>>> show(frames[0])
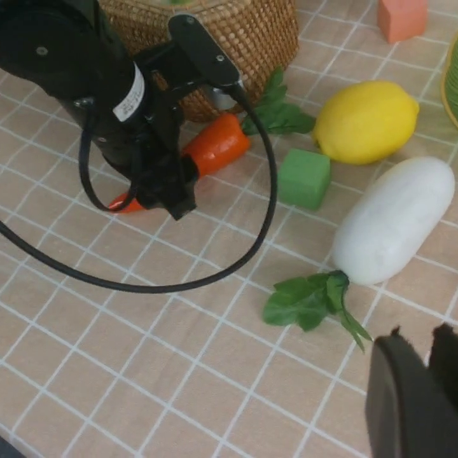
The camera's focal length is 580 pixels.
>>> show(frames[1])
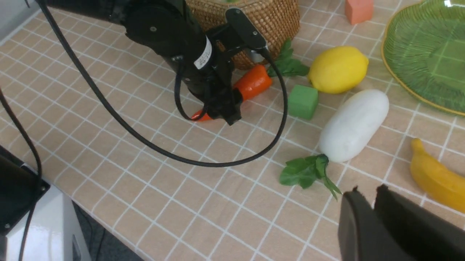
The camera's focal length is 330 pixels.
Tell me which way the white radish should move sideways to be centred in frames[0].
left
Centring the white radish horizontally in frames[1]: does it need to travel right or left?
left
